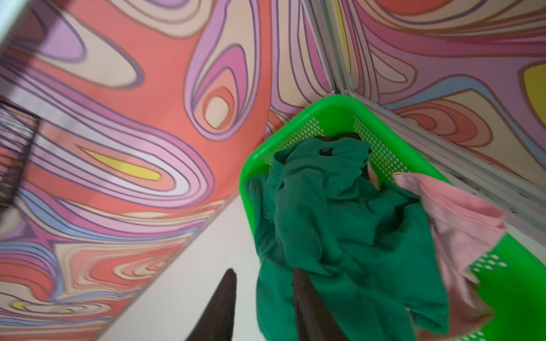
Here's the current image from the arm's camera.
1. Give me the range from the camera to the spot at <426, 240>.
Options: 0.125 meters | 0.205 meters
0.205 meters
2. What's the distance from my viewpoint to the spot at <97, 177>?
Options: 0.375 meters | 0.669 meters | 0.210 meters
0.375 meters
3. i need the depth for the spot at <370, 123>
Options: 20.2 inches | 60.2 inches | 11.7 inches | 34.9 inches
11.7 inches
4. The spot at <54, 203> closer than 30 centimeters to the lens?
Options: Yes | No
No
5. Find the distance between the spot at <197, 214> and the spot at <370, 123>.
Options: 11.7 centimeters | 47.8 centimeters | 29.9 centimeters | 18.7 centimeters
47.8 centimeters
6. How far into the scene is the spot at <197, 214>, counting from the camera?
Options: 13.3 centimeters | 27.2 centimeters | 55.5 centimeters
55.5 centimeters
